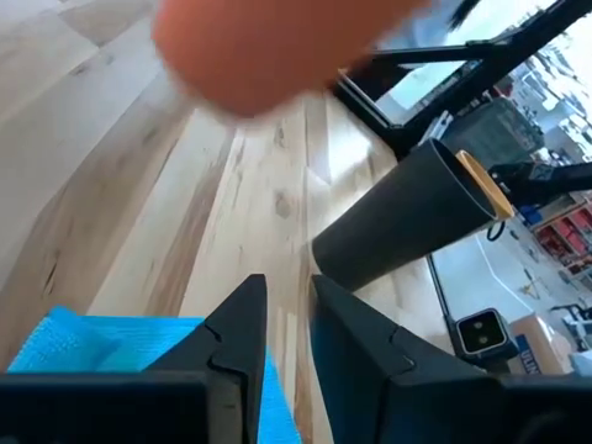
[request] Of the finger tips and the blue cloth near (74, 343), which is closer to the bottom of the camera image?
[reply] the blue cloth near (74, 343)
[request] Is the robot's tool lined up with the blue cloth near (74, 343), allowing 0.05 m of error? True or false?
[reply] false
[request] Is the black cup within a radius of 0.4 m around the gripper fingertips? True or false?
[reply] true
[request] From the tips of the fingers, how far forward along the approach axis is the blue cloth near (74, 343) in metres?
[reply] 0.04 m
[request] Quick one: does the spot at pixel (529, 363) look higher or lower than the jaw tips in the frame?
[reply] lower
